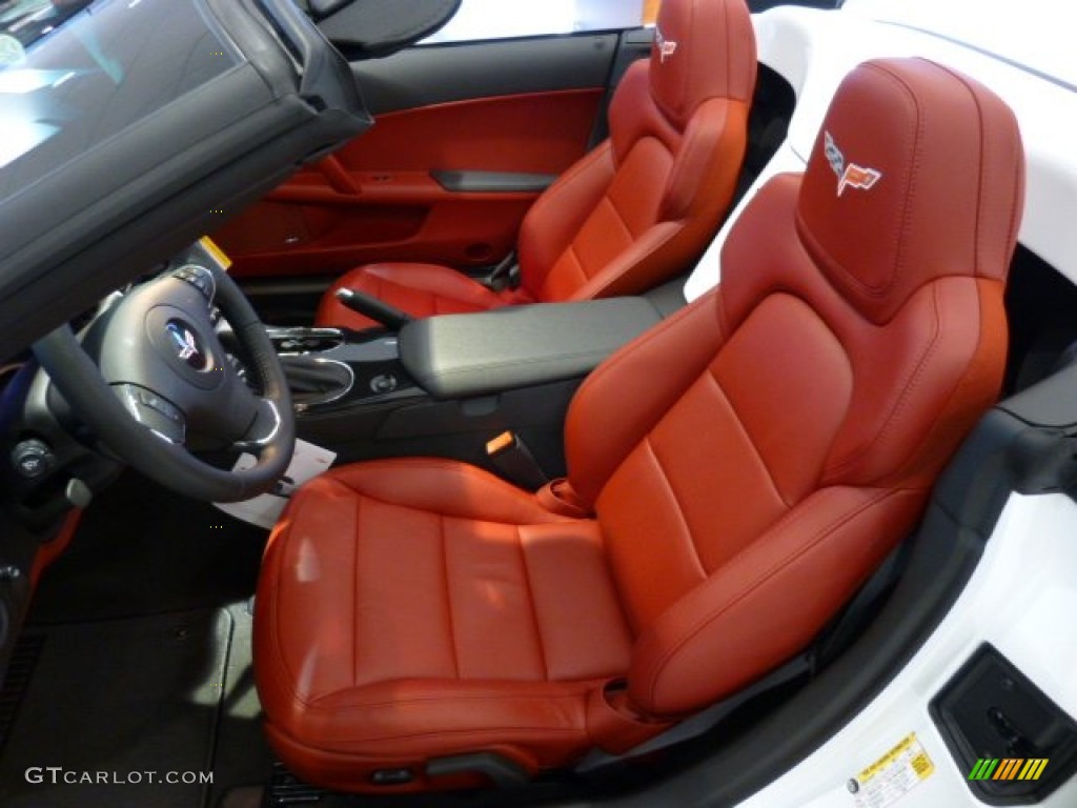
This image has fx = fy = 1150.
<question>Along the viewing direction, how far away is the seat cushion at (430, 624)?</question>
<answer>141.2 cm</answer>
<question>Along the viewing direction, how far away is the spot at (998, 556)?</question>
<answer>112.2 cm</answer>
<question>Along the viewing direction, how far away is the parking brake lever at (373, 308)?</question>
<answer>177.7 cm</answer>
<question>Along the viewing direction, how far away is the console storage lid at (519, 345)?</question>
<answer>164.5 cm</answer>
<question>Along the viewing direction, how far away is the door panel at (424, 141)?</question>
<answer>228.5 cm</answer>
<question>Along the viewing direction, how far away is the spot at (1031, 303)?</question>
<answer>129.1 cm</answer>
